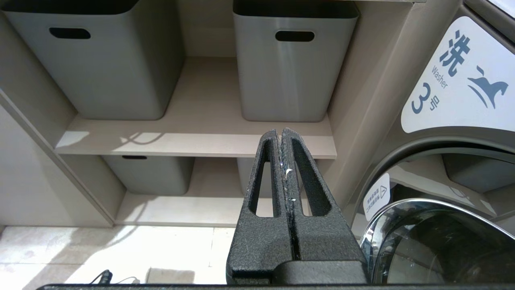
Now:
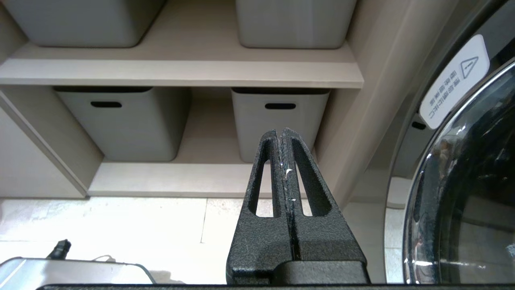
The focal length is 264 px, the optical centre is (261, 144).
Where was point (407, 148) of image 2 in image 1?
[357, 223]
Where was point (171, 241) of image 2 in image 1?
[185, 265]
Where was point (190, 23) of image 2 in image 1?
[202, 93]
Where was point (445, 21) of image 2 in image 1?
[386, 133]
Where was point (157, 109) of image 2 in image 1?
[174, 159]
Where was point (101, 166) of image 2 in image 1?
[125, 199]
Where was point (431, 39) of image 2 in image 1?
[378, 141]
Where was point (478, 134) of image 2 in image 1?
[390, 230]
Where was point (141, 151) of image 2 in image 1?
[158, 187]
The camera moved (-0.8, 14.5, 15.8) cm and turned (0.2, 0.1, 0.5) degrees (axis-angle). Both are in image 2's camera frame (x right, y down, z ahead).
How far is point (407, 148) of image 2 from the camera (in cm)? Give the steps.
In image 1: (357, 223)
Lens distortion: small
Without the rotation = (357, 223) rotated by (-0.2, -0.1, -0.5) degrees = (357, 223)
Parallax in y = 223 - 148 = 75 px
Pixels from centre = 223 - 144 = 79 px
Depth = (focal length * move down - pixels from centre * move ahead) / parallax = (264 * 14.5 - 79 * 15.8) / 75 = (3828 - 1248.2) / 75 = 2579.8 / 75 = 34.4 cm
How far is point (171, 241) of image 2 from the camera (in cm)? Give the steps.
In image 1: (185, 265)
Lens distortion: small
Without the rotation = (185, 265) rotated by (-0.2, -0.1, -0.5) degrees = (185, 267)
Parallax in y = 267 - 241 = 26 px
Pixels from centre = 267 - 144 = 123 px
Depth = (focal length * move down - pixels from centre * move ahead) / parallax = (264 * 14.5 - 123 * 15.8) / 26 = (3828 - 1943.4) / 26 = 1884.6 / 26 = 72.5 cm
